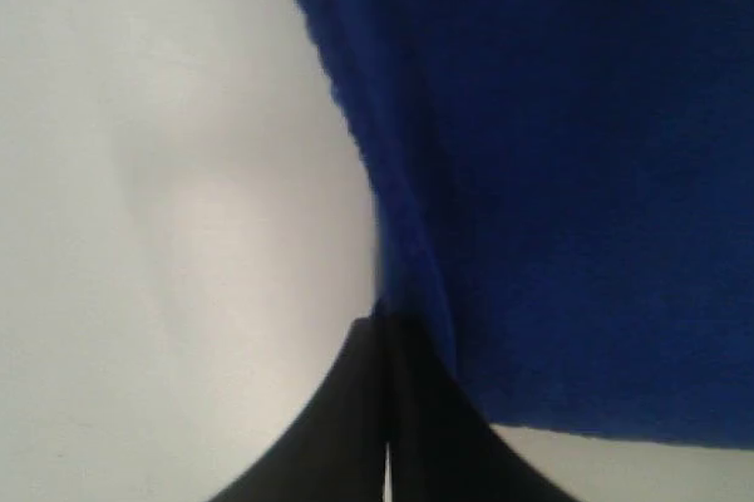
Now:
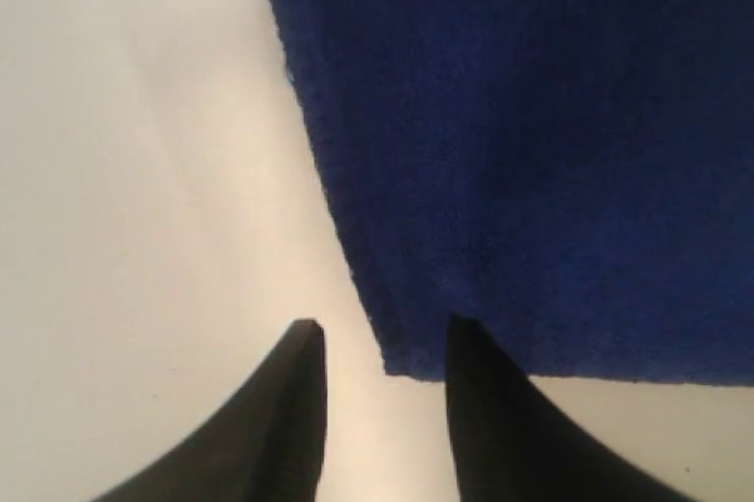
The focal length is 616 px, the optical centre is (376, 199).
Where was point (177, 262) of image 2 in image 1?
[114, 293]
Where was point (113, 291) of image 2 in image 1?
[40, 324]
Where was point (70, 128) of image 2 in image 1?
[12, 137]
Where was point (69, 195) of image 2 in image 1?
[3, 211]
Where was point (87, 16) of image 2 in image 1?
[41, 18]
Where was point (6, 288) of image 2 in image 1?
out of view
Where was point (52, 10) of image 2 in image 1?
[5, 10]
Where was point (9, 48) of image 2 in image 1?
out of view
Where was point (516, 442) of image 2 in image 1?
on the gripper
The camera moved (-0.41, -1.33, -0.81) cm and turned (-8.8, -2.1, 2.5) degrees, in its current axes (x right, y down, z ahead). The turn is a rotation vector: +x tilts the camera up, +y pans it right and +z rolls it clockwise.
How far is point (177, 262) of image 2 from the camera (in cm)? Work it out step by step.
Same point in image 1: (114, 293)
Lens distortion: small
With the camera's turn undone = (114, 293) rotated by (8.8, 2.1, -2.5) degrees = (146, 208)
Disparity in y = 208 - 262 = -54 px
Pixels from centre = 208 - 199 = 9 px
Depth = (focal length × move down - pixels from centre × move ahead) / disparity = (616 × (-1.33) - 9 × (-0.81)) / (-54) = (-819.28 - (-7.29)) / (-54) = -811.99 / (-54) = 15.0 cm
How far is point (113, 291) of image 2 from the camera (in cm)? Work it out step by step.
Same point in image 1: (40, 324)
Lens distortion: small
With the camera's turn undone = (40, 324) rotated by (8.8, 2.1, -2.5) degrees = (79, 240)
Disparity in y = 240 - 291 = -51 px
Pixels from centre = 240 - 199 = 41 px
Depth = (focal length × move down - pixels from centre × move ahead) / disparity = (616 × (-1.33) - 41 × (-0.81)) / (-51) = (-819.28 - (-33.21)) / (-51) = -786.07 / (-51) = 15.4 cm
